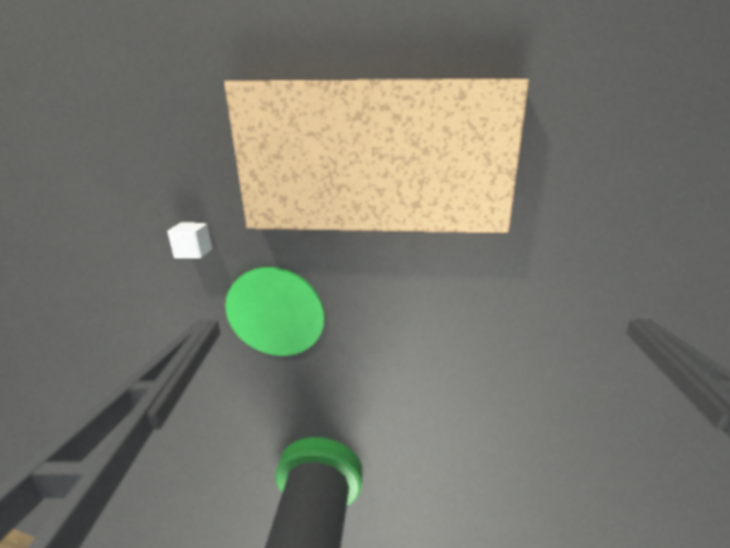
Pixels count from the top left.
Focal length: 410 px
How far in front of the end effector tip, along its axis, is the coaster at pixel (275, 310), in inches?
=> 8.6 inches
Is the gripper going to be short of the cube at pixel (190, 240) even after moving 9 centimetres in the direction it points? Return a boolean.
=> True
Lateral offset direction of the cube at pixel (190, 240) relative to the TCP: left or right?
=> Left
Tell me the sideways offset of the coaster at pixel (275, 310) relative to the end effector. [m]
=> 0.102 metres left
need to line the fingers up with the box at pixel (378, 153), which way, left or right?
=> Left
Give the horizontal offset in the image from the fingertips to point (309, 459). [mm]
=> 82 millimetres left
